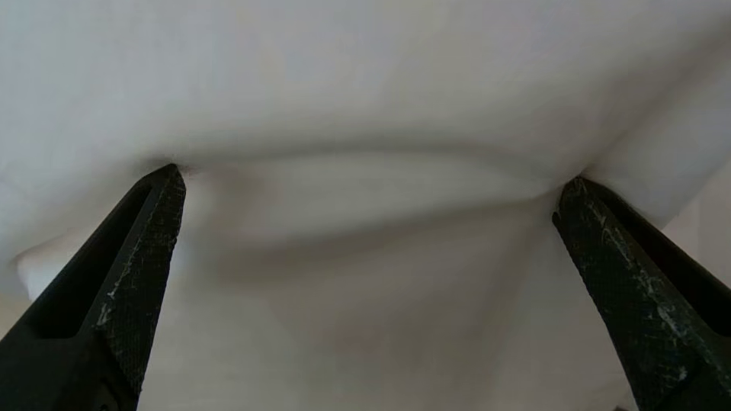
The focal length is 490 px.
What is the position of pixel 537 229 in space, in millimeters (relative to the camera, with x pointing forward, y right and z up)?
(128, 44, -6)

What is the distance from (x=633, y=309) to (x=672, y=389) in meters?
0.014

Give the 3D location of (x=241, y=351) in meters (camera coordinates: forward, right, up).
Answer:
(0.143, -0.037, -0.043)

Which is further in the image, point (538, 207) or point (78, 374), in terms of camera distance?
point (538, 207)

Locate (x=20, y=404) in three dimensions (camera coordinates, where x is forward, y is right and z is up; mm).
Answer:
(62, -46, -27)

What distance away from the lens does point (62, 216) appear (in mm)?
135

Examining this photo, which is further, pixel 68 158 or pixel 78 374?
pixel 68 158

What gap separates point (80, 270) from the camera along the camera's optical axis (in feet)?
0.285

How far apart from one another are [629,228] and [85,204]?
136mm

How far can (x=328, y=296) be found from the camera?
138 millimetres

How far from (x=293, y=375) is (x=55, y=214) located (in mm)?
83

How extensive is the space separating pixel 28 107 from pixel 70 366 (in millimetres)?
93

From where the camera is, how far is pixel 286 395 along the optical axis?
0.143 metres

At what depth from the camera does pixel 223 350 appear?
5.60 inches

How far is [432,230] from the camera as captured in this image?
127 mm

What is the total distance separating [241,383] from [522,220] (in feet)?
0.307

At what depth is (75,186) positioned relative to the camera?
0.129 meters

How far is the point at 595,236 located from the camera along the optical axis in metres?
0.106

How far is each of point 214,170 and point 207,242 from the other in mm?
21

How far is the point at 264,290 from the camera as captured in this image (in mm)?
139
